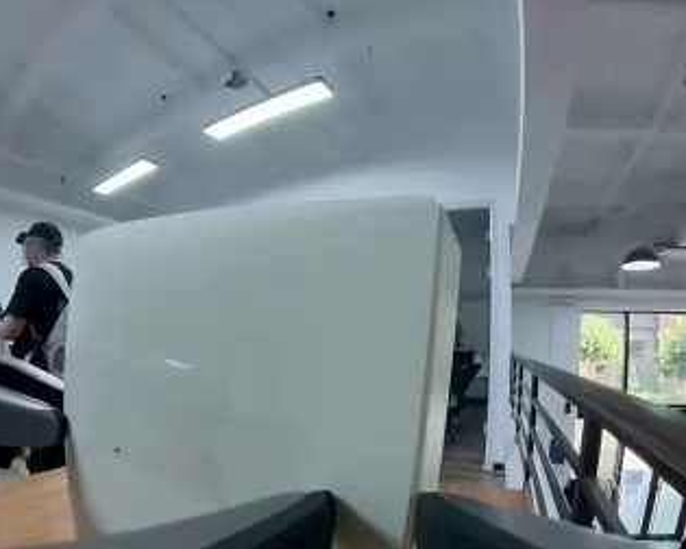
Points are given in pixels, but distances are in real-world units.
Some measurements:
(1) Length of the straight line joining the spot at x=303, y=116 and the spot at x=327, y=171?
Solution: My estimate is 66.5 centimeters.
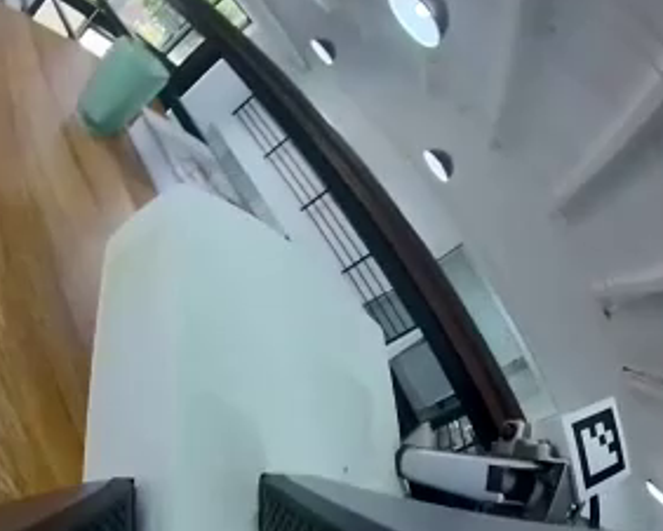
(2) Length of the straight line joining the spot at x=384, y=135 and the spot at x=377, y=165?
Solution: My estimate is 59.1 centimeters.
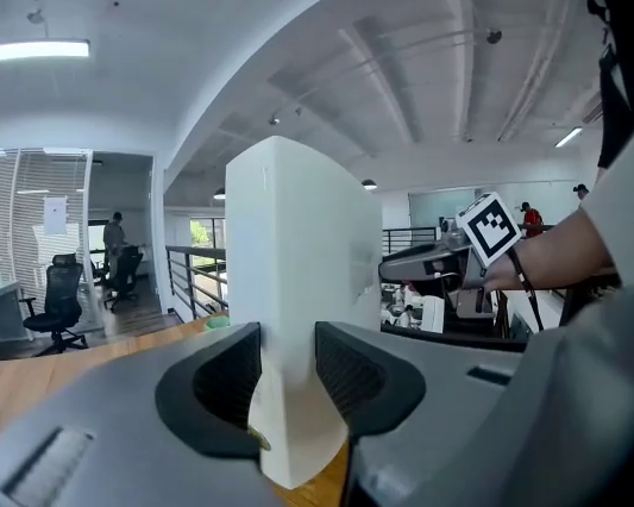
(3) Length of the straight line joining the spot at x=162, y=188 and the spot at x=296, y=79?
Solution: My estimate is 278.2 centimeters.
